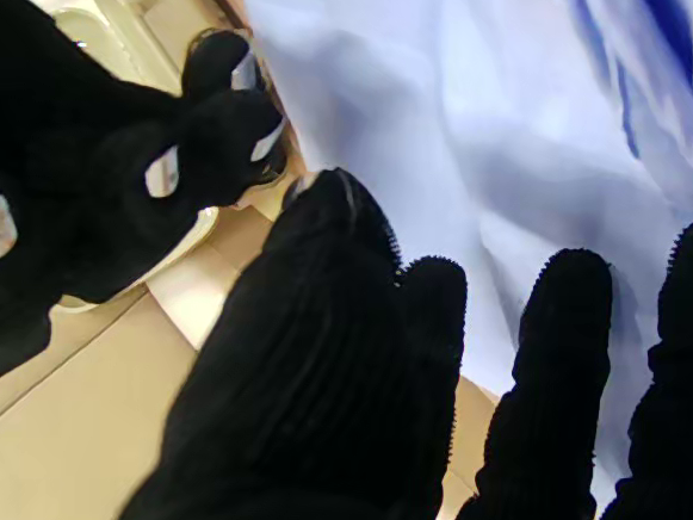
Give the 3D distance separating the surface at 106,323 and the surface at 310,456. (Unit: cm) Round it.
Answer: approx. 62 cm
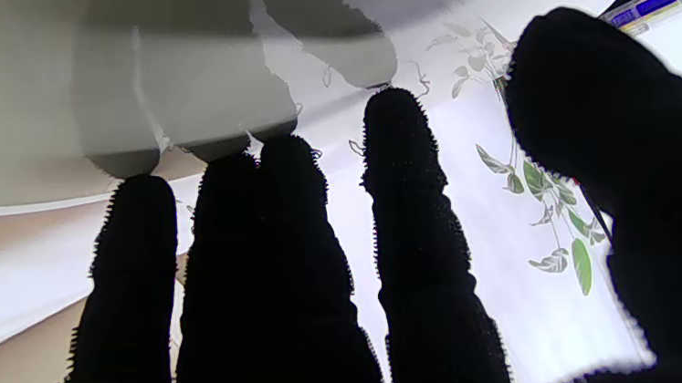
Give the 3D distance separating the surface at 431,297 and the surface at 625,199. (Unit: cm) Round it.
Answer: approx. 4 cm
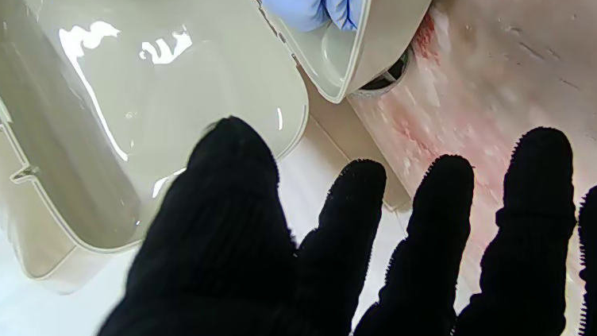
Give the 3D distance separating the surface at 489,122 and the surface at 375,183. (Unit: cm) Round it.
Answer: approx. 14 cm
